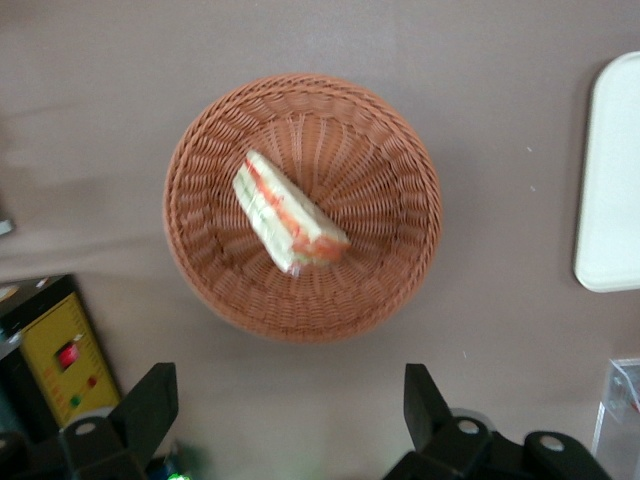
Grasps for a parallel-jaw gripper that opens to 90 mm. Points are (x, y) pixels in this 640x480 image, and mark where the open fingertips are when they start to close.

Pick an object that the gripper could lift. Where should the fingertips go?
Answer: [[268, 264], [320, 200]]

